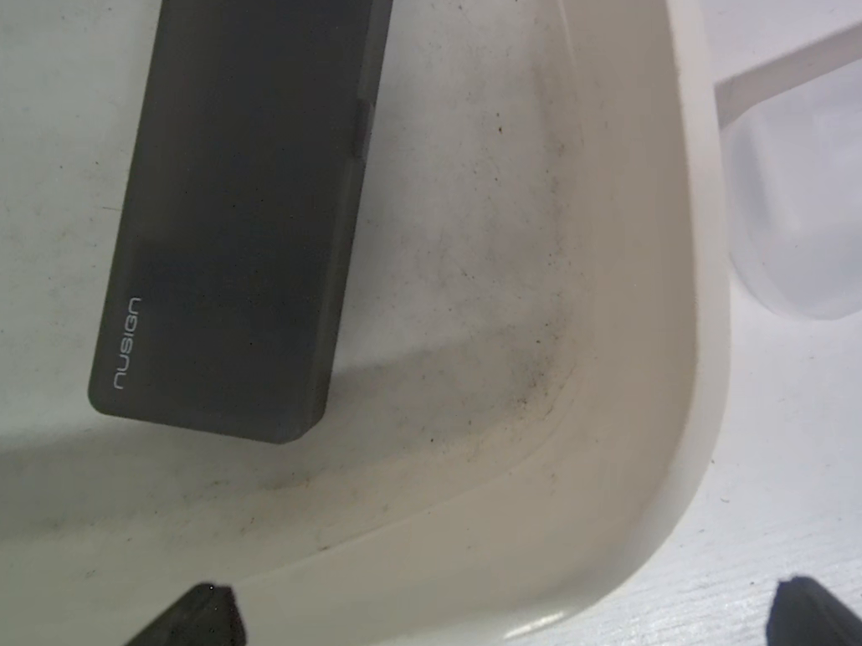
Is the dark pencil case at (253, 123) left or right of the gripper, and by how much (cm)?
From here, 8.0 cm left.
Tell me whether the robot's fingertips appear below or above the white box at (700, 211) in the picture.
The robot's fingertips appear below the white box at (700, 211) in the picture.
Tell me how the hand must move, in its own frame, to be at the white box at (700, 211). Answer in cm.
It's 4.3 cm right, 4.5 cm up and 5.9 cm forward.
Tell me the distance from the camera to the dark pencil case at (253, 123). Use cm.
Looks like 17.6 cm.
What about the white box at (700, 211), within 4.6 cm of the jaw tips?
no
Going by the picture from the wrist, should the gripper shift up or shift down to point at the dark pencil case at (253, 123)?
Move up in the image.
